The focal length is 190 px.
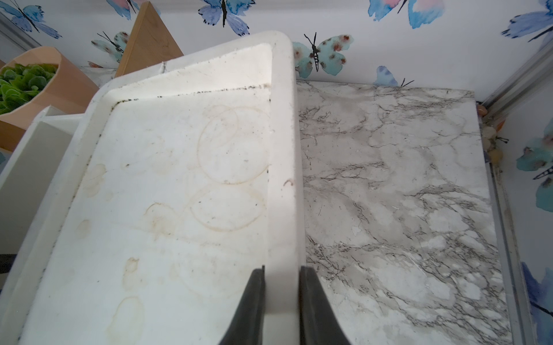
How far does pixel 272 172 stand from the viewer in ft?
0.311

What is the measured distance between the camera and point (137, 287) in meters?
0.115

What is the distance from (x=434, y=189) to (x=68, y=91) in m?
0.608

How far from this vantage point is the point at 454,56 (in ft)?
1.159

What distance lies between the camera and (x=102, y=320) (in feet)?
0.369

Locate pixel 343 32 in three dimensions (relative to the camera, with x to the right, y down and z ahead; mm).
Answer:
(126, -247, 369)

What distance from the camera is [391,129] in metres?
0.394

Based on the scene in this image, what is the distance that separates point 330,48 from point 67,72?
1.462 ft

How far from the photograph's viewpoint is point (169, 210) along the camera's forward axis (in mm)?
127

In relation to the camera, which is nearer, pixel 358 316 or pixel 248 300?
pixel 248 300

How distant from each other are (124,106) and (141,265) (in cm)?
13.4

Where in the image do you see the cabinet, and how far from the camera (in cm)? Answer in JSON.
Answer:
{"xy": [282, 149], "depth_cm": 9.9}

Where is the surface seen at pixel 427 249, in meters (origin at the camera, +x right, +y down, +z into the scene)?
(0.242, 0.117, 0.312)

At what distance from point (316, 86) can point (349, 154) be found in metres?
0.181

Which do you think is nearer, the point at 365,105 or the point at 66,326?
the point at 66,326

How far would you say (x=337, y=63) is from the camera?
425mm

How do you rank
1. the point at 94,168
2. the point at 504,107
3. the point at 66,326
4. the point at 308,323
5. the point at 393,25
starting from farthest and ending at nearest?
the point at 504,107 > the point at 393,25 > the point at 94,168 > the point at 66,326 > the point at 308,323

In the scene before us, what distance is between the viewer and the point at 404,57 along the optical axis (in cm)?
37.7
